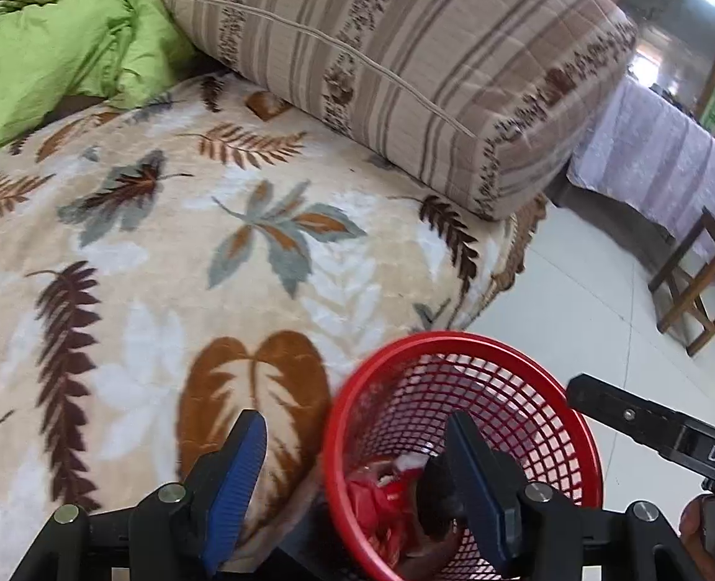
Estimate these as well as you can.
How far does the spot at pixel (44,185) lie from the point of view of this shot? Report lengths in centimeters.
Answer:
Around 32.5 cm.
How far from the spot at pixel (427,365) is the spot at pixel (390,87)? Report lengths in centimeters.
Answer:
Around 32.4 cm.
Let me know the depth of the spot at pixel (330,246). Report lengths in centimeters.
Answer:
Around 33.8 cm.
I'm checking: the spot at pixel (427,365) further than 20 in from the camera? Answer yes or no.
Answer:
No.
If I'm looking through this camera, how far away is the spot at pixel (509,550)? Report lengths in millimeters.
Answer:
Around 60 mm.
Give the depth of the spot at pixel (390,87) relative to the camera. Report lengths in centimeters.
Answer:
Around 40.8 cm.
